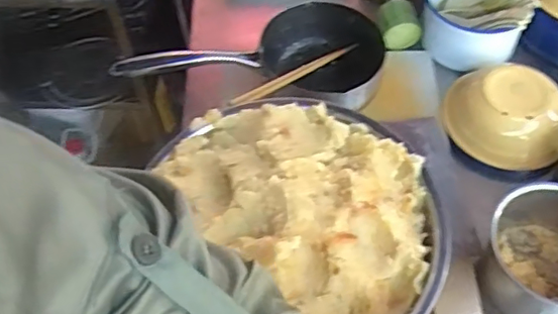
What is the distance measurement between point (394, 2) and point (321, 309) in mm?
550

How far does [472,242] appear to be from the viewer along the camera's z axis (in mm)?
704

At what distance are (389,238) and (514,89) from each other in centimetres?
34.9

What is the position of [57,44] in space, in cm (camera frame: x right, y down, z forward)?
(-52.5, -27.0, 148.5)

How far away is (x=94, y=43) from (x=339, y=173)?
103.6 centimetres

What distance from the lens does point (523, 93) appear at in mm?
788

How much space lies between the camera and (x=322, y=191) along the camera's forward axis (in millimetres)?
622

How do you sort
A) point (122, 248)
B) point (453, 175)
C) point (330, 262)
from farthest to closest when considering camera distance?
1. point (453, 175)
2. point (330, 262)
3. point (122, 248)

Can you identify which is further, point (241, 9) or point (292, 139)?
point (241, 9)

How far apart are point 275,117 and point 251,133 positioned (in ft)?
0.120

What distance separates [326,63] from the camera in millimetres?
851

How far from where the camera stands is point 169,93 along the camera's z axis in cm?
165.9

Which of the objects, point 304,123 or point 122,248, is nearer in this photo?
point 122,248

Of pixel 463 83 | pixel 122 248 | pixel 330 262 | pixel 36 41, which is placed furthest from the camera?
pixel 36 41

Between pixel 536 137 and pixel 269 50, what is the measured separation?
0.410 meters

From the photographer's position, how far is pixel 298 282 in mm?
574

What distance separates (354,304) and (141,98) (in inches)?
39.32

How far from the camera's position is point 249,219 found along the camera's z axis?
610 mm

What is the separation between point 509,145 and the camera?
79.3 centimetres

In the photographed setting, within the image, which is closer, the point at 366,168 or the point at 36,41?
the point at 366,168

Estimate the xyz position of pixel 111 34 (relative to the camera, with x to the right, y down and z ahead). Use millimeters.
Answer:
(-396, -295, 1473)

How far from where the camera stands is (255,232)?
602 mm

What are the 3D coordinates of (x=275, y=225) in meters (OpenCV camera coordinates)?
(-0.001, 0.070, 0.596)
